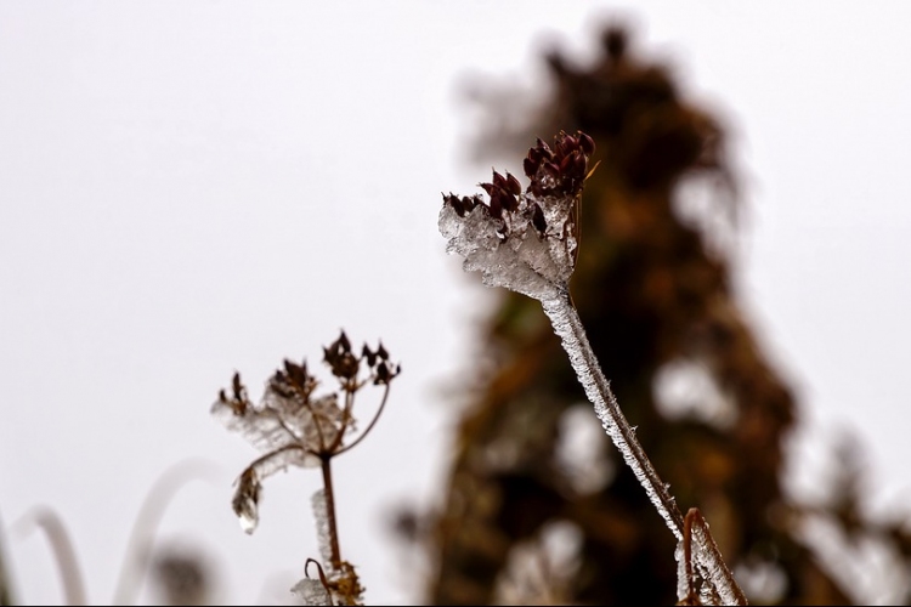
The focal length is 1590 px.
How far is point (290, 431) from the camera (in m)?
0.33
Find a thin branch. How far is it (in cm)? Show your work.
Location: (330, 512)
Endpoints: (326, 455), (337, 569)
Apparent span = √((337 - 326)² + (569 - 455)²) = 115 px
Actual span ≈ 2.3 cm
Distance = focal length · actual span / apparent span = 1590 · 2.3 / 115 = 31.8 cm
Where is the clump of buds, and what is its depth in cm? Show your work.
Location: (299, 417)
Endpoints: (233, 497), (382, 346)
Apparent span = √((382 - 233)² + (497 - 346)²) = 212 px
Actual span ≈ 4.4 cm
Distance = focal length · actual span / apparent span = 1590 · 4.4 / 212 = 33.0 cm
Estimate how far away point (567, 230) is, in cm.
28.0
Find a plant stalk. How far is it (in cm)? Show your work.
Location: (632, 446)
Endpoints: (547, 300), (731, 603)
Apparent span = √((731 - 547)² + (603 - 300)²) = 354 px
Actual span ≈ 6.2 cm
Distance = focal length · actual span / apparent span = 1590 · 6.2 / 354 = 27.8 cm
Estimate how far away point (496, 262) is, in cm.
28.0
